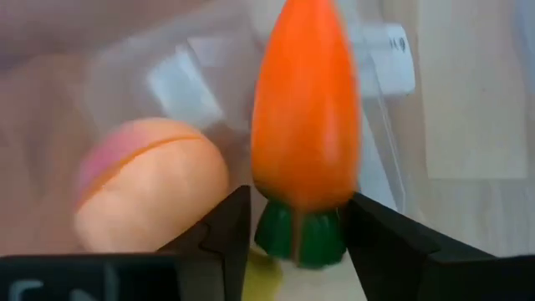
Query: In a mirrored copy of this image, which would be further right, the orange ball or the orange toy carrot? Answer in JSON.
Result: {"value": "the orange ball"}
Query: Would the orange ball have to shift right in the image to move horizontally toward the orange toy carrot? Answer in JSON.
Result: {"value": "yes"}
